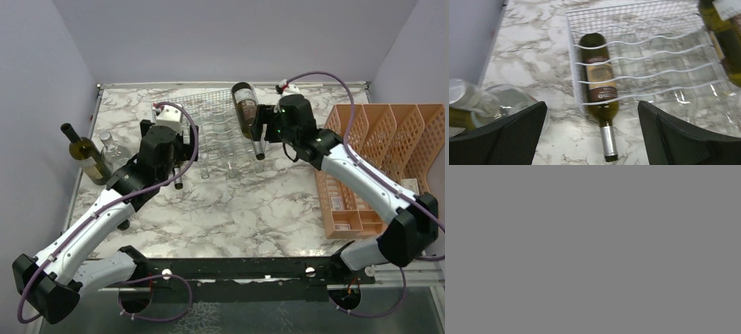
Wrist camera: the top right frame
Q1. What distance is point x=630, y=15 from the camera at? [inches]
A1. I'd say 20.1 in.

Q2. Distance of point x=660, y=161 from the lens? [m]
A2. Estimated at 0.097 m.

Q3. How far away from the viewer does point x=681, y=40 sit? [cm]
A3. 46.6 cm.

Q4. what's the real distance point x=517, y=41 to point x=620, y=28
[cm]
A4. My estimate is 31.5 cm.

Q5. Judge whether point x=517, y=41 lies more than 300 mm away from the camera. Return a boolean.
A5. true

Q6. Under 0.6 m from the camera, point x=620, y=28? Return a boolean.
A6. true

